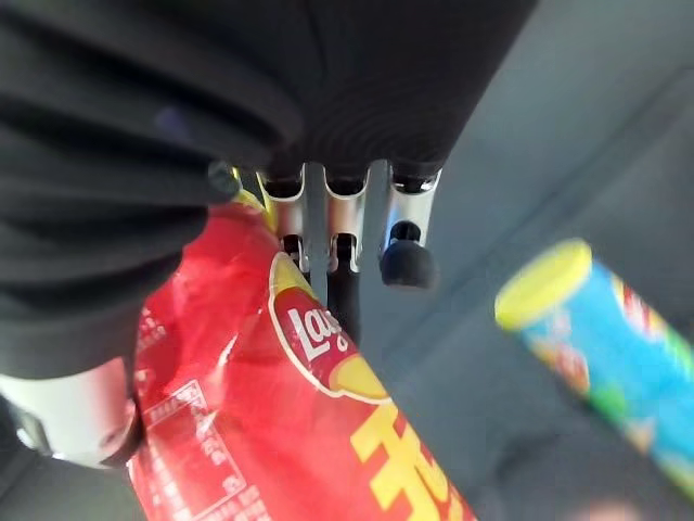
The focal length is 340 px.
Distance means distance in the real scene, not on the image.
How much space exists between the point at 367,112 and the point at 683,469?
311 mm

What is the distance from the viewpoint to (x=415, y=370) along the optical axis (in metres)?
0.437

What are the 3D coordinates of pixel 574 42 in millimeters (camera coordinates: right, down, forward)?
(265, -255, 371)

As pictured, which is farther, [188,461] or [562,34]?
[562,34]

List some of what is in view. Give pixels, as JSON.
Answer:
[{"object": "red can", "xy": [315, 433]}, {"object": "blue can", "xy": [598, 320]}]

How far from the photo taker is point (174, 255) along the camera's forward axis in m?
0.067

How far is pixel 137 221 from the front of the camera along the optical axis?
55mm

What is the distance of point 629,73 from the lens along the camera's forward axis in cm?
36.1

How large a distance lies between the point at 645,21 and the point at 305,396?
1.731ft

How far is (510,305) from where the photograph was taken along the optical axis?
0.818ft

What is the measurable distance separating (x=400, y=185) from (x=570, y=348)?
190 millimetres

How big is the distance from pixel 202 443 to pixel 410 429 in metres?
0.054

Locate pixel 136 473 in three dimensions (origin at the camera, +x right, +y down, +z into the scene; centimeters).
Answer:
(-5.0, 5.1, 8.9)

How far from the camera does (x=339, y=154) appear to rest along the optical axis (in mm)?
82

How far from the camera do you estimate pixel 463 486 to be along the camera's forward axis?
0.435 metres

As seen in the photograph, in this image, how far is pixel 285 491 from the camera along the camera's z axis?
7.9 centimetres

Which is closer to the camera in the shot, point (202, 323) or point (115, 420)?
point (115, 420)

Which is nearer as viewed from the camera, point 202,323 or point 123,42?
point 123,42
